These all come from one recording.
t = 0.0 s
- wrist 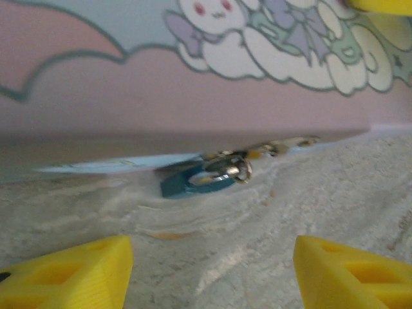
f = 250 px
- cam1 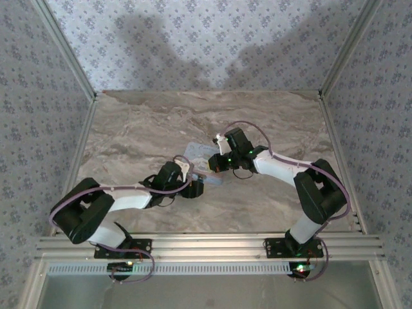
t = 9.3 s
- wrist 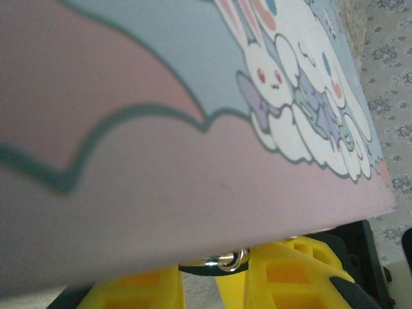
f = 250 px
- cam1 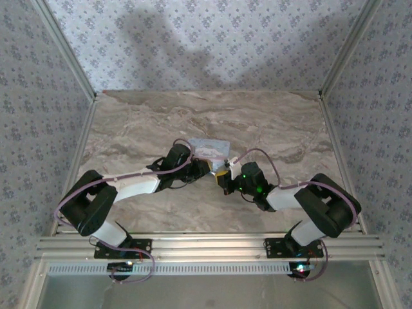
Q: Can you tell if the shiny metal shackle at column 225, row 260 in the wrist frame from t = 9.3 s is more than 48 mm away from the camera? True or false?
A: True
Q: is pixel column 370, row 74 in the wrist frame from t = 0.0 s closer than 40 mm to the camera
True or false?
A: False
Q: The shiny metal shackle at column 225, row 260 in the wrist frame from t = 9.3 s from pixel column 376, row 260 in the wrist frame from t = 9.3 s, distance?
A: I'd say 123 mm.
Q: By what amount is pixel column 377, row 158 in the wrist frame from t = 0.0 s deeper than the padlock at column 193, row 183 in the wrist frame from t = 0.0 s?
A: About 108 mm further away.
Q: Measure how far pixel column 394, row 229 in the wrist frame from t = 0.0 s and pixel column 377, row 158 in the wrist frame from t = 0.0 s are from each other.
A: About 58 mm apart.
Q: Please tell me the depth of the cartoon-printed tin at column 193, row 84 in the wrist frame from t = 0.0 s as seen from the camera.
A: It's 42 mm away.
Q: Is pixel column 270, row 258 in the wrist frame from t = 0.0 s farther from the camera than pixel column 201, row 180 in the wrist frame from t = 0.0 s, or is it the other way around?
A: Pixel column 270, row 258 in the wrist frame from t = 0.0 s is the more distant one.
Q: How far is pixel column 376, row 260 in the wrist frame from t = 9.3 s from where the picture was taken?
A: Approximately 145 mm.
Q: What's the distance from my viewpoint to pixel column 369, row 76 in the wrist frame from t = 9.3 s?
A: Around 585 mm.
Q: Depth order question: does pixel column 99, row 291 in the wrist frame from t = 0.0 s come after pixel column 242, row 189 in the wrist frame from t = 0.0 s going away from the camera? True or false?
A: False
